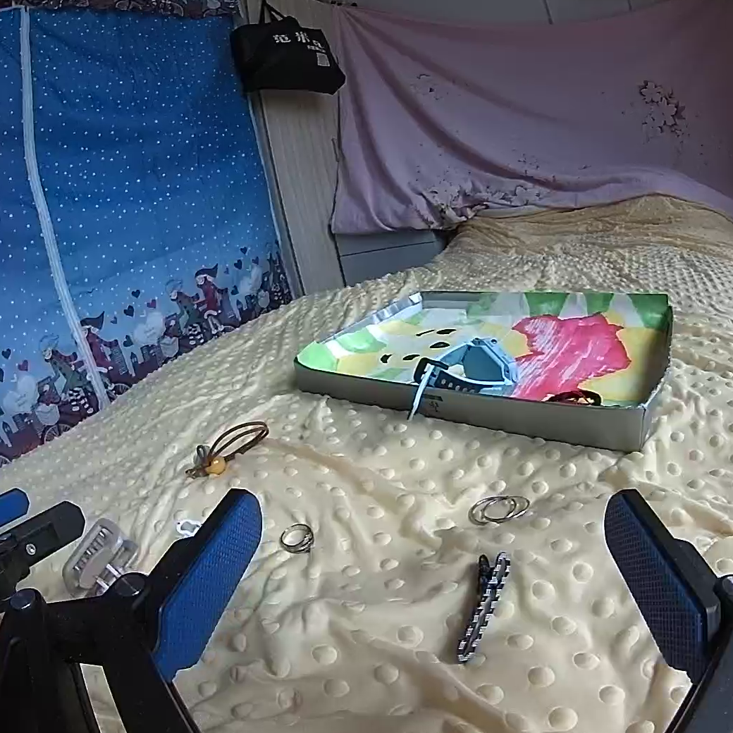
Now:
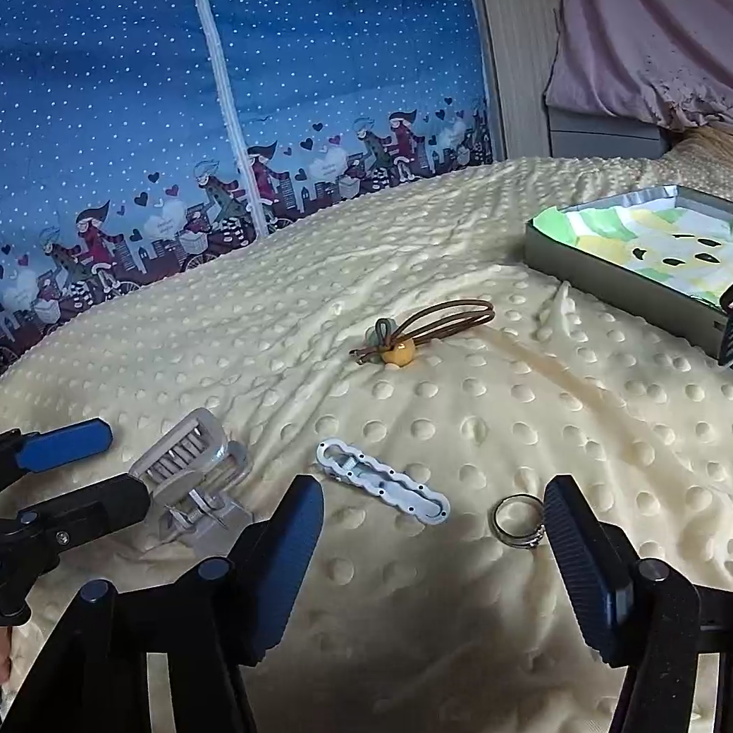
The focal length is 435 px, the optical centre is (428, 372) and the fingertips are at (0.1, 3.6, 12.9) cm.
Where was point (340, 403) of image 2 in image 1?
[185, 501]
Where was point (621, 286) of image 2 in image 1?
[361, 389]
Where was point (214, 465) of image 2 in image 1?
[117, 550]
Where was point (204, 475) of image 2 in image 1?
[113, 554]
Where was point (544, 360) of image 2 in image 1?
[303, 450]
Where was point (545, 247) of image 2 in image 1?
[308, 375]
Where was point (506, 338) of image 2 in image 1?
[280, 443]
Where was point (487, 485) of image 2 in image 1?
[275, 525]
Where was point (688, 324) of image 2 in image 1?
[403, 401]
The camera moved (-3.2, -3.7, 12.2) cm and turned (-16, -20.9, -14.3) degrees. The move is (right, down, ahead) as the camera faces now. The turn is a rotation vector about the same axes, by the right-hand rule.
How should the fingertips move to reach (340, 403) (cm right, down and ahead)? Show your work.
In image 1: (185, 501)
Lens distortion: too large to triangulate
Estimated depth ≈ 19.5 cm
Right of the camera = (x − centre x) × depth / focal length = (340 − 428) × 19.5 / 435 = -3.9 cm
Down from the camera = (y − centre y) × depth / focal length = (403 − 372) × 19.5 / 435 = 1.4 cm
Offset = (right, down, depth) − fingertips = (-3.9, 1.4, 19.5) − (0.1, 3.6, 12.9) = (-4.0, -2.2, 6.6) cm
Between the fingers? no
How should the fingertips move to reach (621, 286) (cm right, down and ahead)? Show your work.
In image 1: (361, 389)
Lens distortion: too large to triangulate
Estimated depth ≈ 24.5 cm
Right of the camera ≈ 11.9 cm
Down from the camera ≈ -5.3 cm
Offset = (right, down, depth) − fingertips = (11.9, -5.3, 24.5) − (0.1, 3.6, 12.9) = (11.8, -8.9, 11.6) cm
Between the fingers? no
